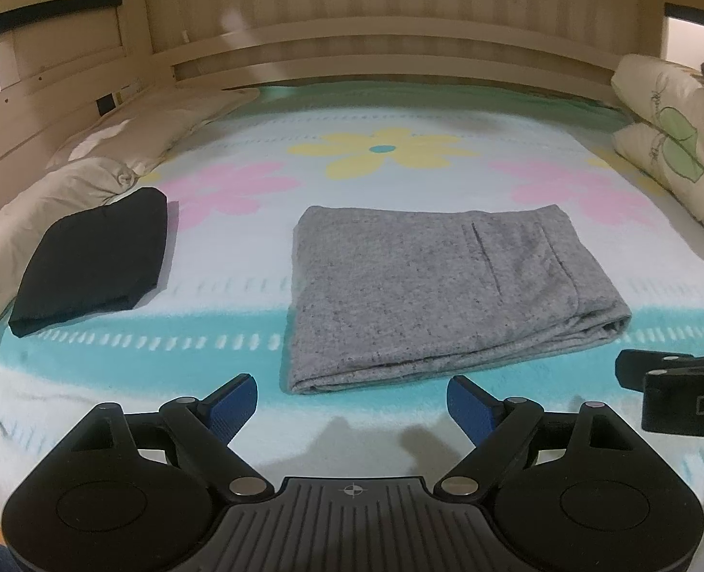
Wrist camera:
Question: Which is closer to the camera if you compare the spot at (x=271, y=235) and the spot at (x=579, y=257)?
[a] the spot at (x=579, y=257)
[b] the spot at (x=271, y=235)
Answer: a

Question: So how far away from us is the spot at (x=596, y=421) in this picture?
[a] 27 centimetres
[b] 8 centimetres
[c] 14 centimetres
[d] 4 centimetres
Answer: b

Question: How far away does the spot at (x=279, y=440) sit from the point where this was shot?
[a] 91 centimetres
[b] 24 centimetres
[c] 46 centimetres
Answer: b

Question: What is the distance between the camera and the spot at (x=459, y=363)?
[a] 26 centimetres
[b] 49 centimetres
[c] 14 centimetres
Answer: a

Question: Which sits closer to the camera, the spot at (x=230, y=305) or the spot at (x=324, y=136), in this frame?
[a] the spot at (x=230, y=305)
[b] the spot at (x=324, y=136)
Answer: a

